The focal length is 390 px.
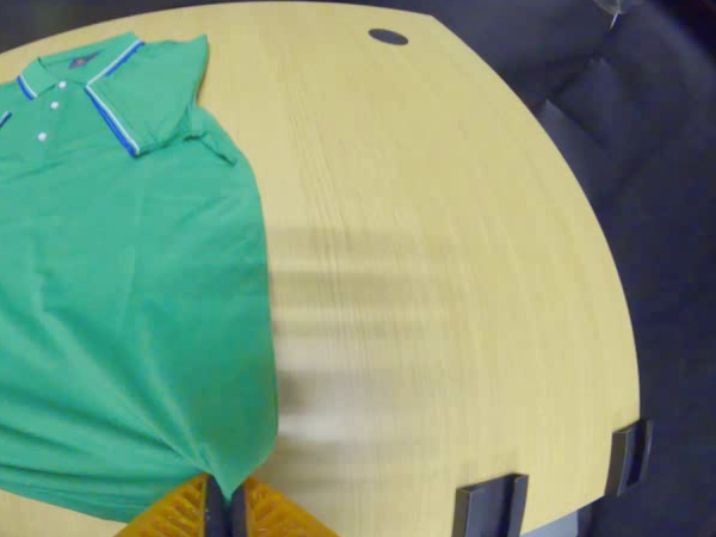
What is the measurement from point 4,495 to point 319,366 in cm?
25.7

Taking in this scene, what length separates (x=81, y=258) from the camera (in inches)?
8.46

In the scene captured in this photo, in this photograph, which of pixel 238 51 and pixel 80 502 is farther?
pixel 238 51

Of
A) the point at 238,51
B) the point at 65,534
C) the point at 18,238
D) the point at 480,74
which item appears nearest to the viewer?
the point at 65,534

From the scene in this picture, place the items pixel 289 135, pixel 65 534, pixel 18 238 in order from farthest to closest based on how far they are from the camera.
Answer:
1. pixel 289 135
2. pixel 18 238
3. pixel 65 534

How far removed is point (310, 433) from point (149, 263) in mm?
165

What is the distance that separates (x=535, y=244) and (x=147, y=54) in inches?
18.93

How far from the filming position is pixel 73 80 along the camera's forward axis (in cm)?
30.7

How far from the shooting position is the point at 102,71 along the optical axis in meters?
0.32

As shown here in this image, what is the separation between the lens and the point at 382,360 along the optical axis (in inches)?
9.58

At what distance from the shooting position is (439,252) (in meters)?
0.29

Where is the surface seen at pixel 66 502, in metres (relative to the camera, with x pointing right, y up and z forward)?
(-0.170, -0.170, 0.144)

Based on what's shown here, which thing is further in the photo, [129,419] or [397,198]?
[397,198]

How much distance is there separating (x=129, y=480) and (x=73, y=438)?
4.5 centimetres

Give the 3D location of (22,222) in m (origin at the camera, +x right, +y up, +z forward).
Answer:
(-0.253, 0.052, 0.213)

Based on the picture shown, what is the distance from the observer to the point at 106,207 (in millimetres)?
237

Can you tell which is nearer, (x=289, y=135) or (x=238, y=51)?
(x=289, y=135)

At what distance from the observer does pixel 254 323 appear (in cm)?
23.0

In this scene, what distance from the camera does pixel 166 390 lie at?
0.19 meters

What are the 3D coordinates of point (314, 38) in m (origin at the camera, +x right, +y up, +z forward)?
(-0.022, 0.338, 0.416)

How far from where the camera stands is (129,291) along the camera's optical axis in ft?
0.70

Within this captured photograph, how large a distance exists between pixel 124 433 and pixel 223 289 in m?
0.12

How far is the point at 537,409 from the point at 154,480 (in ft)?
0.91
